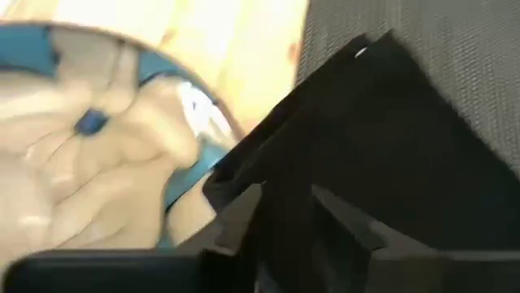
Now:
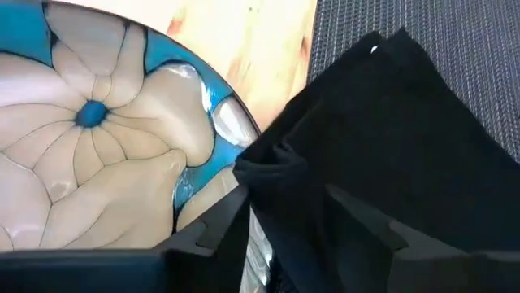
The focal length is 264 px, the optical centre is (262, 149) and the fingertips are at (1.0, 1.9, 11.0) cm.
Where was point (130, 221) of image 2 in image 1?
[126, 218]
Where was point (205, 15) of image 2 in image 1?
[196, 26]
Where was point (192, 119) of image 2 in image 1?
[181, 126]
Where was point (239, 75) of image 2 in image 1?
[227, 82]
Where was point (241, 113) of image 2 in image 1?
[225, 119]
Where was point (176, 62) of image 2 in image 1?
[166, 74]
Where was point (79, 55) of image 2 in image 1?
[78, 70]
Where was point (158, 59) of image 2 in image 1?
[150, 71]
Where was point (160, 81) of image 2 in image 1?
[152, 92]
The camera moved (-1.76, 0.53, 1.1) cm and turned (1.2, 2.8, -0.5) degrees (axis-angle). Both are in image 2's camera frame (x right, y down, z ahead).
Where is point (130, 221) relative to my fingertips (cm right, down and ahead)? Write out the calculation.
Match in image 1: (126, 218)
Lens distortion: small
Corrected for the turn = (126, 218) rotated by (-1.2, -2.8, 0.5) degrees = (108, 225)
Shift in x = 108 - 130 = -22 px
Pixels from centre = 108 - 262 = -154 px
Depth = (focal length * move right - pixels from centre * move ahead) / shift = (264 * (-1.76) - (-154) * 1.1) / (-22) = (-464.64 - (-169.4)) / (-22) = -295.24 / (-22) = 13.4 cm
Right of the camera = (x - centre x) * depth / focal length = (130 - 262) * 13.4 / 264 = -6.7 cm
Down from the camera = (y - centre y) * depth / focal length = (221 - 149) * 13.4 / 264 = 3.7 cm
From the fingertips = (right, down, depth) - fingertips = (-6.7, 3.7, 13.4) - (1.0, 1.9, 11.0) = (-7.7, 1.8, 2.4) cm
Would closing now pinch that exact spot? no
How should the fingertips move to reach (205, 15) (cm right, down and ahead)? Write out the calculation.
Match in image 1: (196, 26)
Lens distortion: small
Corrected for the turn = (196, 26) rotated by (-1.2, -2.8, 0.5) degrees = (184, 30)
Shift in x = 184 - 205 = -21 px
Pixels from centre = 184 - 262 = -78 px
Depth = (focal length * move right - pixels from centre * move ahead) / shift = (264 * (-1.76) - (-78) * 1.1) / (-21) = (-464.64 - (-85.8)) / (-21) = -378.84 / (-21) = 18.0 cm
Right of the camera = (x - centre x) * depth / focal length = (205 - 262) * 18.0 / 264 = -3.9 cm
Down from the camera = (y - centre y) * depth / focal length = (15 - 149) * 18.0 / 264 = -9.1 cm
From the fingertips = (right, down, depth) - fingertips = (-3.9, -9.1, 18.0) - (1.0, 1.9, 11.0) = (-4.9, -11.0, 7.0) cm
Would closing now pinch that exact spot? no
